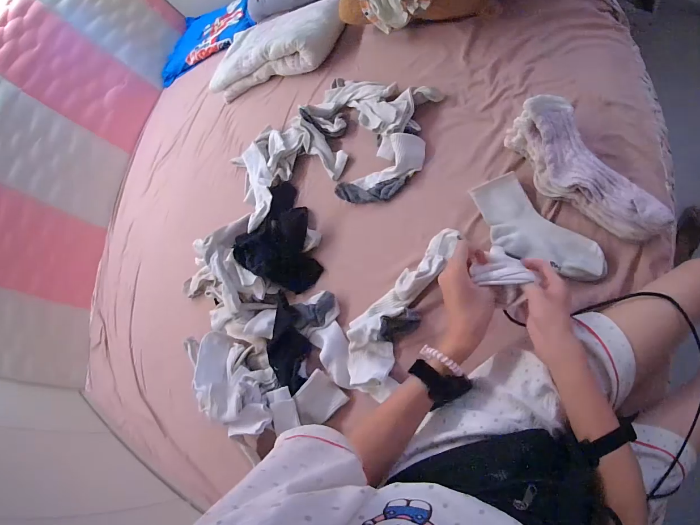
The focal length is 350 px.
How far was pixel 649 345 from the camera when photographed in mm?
302

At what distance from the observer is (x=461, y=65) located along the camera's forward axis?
59.4 centimetres

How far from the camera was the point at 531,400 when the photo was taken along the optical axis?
340 mm

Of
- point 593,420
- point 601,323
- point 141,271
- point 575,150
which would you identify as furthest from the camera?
point 141,271

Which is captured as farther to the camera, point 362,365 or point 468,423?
point 362,365

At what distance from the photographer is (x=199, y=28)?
117.4 centimetres

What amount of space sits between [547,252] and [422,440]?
1.030 feet

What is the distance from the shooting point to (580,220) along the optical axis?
1.425ft

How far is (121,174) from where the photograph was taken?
1.21 meters

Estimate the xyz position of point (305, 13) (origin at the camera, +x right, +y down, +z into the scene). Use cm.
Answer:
(-15.7, -68.4, 78.7)

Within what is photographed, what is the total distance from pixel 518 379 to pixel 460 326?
9.8 cm

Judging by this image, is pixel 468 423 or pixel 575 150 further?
pixel 575 150

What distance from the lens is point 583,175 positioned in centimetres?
40.2

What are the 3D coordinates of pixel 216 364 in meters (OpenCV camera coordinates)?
(-0.268, 0.195, 0.629)

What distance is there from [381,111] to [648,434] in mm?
692

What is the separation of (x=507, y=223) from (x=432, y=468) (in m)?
0.36

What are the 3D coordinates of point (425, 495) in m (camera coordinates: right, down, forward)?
(0.048, 0.172, 0.211)

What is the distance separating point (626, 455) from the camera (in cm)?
23.6

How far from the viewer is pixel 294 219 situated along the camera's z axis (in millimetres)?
689

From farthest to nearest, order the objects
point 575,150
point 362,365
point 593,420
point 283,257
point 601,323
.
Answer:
point 283,257, point 362,365, point 575,150, point 601,323, point 593,420

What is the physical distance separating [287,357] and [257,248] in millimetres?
218

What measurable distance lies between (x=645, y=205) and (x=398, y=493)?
0.46 metres

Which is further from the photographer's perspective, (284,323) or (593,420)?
(284,323)
